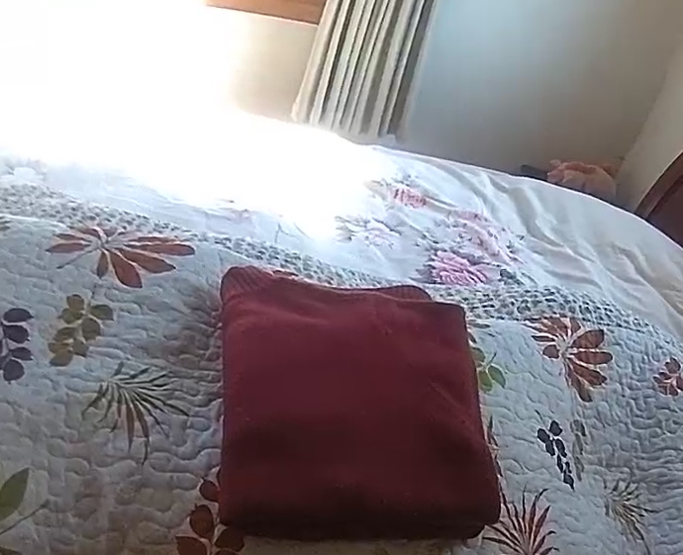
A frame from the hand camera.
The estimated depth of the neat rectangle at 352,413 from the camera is 51.5 cm.
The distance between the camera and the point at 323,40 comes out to 203.8 cm.
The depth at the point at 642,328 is 90.2 cm.
